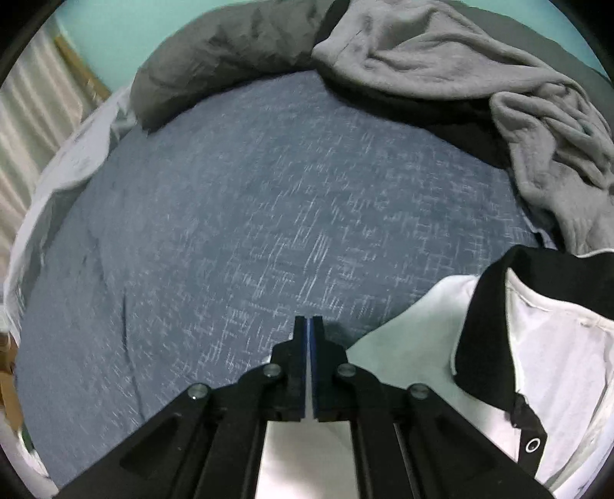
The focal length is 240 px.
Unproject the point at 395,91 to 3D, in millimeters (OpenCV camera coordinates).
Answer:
(91, -172, 181)

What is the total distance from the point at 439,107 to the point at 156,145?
0.501 m

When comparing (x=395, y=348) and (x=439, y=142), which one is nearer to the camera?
(x=395, y=348)

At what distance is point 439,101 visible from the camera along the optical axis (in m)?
0.167

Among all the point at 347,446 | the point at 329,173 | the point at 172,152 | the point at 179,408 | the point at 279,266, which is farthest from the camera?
the point at 172,152

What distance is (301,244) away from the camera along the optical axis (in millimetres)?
175

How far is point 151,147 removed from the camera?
38.6cm

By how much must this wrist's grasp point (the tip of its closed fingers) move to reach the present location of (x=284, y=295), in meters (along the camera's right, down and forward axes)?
(-0.016, -0.013, 0.031)

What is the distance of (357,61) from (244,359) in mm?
308

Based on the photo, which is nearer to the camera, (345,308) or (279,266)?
(345,308)

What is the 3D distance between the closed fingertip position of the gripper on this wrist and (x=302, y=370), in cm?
4.6

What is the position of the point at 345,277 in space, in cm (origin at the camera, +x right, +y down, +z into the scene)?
(2.6, 1.1, 15.6)

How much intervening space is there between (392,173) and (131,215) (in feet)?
1.137

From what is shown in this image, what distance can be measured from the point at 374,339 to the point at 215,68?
513mm

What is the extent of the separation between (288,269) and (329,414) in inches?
4.50

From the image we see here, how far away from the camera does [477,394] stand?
92 millimetres

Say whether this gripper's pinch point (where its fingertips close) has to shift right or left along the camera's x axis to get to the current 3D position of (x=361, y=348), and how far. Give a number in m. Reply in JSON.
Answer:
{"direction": "right", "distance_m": 0.031}

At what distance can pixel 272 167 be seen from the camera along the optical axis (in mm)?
228

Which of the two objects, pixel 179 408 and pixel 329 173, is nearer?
pixel 179 408

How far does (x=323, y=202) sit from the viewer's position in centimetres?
18.8

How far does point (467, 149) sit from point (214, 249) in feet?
0.878

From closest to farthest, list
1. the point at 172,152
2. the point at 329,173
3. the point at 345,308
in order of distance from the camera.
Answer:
the point at 345,308, the point at 329,173, the point at 172,152

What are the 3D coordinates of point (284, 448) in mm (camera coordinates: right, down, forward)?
(-13, 112, 109)

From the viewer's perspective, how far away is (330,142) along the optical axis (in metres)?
0.224

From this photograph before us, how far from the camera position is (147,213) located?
0.862 ft

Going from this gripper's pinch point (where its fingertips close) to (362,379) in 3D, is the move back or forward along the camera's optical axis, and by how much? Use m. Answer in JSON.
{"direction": "back", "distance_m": 0.057}

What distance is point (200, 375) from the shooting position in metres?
0.147
